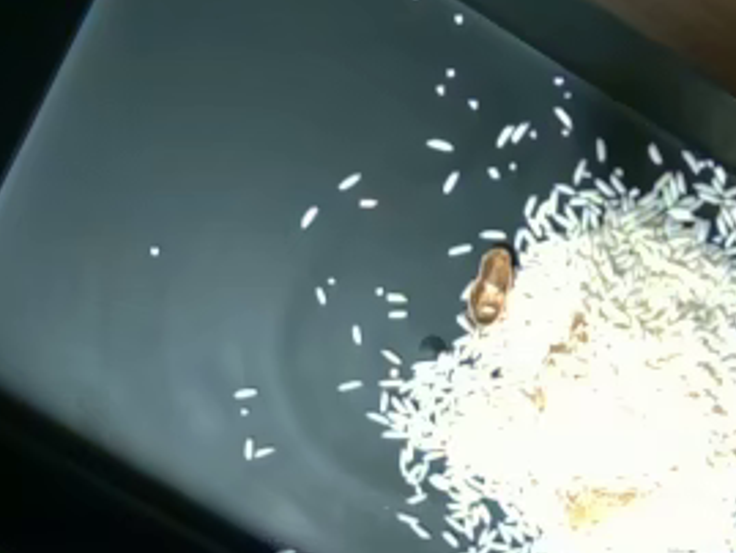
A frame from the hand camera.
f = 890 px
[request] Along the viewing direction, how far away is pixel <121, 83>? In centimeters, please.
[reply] Close to 25.5 cm.
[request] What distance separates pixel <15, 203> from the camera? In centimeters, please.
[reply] Depth: 26.4 cm.
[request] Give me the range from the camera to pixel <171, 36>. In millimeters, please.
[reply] The depth is 252 mm.
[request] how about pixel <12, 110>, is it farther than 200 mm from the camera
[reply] yes
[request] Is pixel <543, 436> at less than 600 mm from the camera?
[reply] yes
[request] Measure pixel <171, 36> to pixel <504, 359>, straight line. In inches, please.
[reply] I get 4.9 in.
